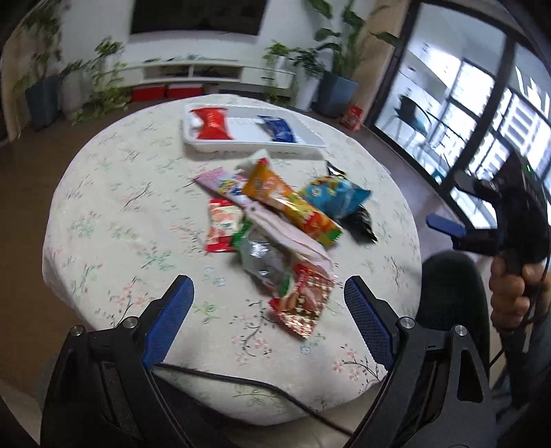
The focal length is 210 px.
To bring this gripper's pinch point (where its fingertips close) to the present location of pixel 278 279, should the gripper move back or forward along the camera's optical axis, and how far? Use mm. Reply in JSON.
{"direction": "forward", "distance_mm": 57}

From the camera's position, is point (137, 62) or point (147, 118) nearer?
point (147, 118)

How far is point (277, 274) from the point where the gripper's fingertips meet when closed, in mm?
60

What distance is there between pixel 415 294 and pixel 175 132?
475 millimetres

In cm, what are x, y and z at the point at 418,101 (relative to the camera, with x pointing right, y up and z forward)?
(221.9, 179.2, 220.6)

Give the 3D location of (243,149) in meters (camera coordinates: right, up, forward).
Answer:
(-0.042, 0.122, 0.345)

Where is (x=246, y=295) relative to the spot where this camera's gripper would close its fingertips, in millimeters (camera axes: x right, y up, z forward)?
(-20, -32, 55)

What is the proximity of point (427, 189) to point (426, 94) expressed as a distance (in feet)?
5.868

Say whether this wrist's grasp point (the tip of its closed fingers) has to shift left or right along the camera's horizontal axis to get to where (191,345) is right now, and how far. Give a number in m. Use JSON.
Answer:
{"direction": "left", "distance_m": 0.061}

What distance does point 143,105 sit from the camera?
1.471 metres

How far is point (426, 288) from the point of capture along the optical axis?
0.224m

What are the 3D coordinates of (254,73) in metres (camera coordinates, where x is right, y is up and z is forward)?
(-0.134, 1.385, 1.653)

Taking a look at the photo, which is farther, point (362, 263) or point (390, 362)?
point (362, 263)

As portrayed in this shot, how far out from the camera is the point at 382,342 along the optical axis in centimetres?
6.3

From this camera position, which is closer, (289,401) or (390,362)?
(390,362)

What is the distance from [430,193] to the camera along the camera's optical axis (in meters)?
1.717

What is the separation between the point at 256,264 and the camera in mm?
192

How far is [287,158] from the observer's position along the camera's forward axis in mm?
353

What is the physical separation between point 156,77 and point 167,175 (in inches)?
78.95

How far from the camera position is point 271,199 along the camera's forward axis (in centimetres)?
22.8

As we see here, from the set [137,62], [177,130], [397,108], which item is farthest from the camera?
[397,108]

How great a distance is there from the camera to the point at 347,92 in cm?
192.7

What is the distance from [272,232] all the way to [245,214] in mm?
46

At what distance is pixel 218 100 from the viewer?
50.0cm

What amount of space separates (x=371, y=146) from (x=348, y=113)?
463 mm

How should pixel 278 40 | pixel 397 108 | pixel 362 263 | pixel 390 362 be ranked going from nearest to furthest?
pixel 390 362 < pixel 362 263 < pixel 278 40 < pixel 397 108

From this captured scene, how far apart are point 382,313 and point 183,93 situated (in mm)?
2225
